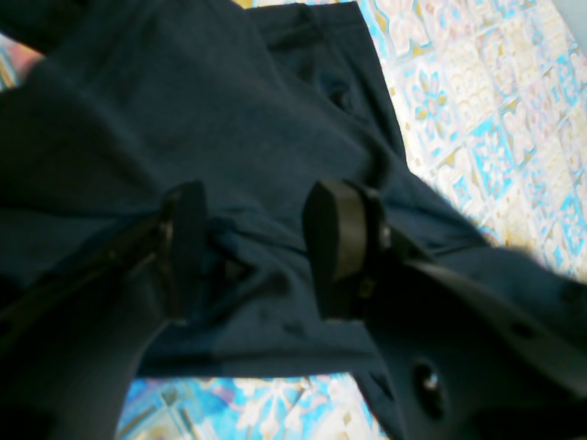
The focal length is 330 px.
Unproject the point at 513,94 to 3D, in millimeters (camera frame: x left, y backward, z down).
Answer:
(-284, -450, -163)

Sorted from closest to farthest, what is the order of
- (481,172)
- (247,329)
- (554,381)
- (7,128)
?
(554,381)
(7,128)
(247,329)
(481,172)

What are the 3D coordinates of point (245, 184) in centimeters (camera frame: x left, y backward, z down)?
(2.8, -18.8, -2.0)

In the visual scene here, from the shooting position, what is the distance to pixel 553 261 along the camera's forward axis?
1.532ft

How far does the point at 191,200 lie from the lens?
4.00 inches

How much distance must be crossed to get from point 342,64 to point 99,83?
0.17 m

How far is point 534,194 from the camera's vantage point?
0.45 meters

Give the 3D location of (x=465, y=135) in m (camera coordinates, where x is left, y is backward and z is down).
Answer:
(-0.179, -0.361, -0.088)

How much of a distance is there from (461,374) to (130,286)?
0.07 metres

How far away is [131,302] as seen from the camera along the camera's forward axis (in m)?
0.07

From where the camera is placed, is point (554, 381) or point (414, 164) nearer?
point (554, 381)

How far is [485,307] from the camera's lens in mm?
62

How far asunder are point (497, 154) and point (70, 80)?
42.4cm

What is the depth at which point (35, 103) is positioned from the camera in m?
0.14

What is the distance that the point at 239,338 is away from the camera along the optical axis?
0.18 metres

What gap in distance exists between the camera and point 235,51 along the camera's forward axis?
198 millimetres

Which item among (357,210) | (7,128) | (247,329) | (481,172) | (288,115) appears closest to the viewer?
(357,210)

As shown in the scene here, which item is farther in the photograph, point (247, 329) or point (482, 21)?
point (482, 21)

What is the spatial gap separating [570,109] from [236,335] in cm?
69.2

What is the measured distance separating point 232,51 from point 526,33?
20.31 inches

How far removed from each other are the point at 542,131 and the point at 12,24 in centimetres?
59.6

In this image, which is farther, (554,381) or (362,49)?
(362,49)

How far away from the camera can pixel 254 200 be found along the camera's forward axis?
0.617 feet
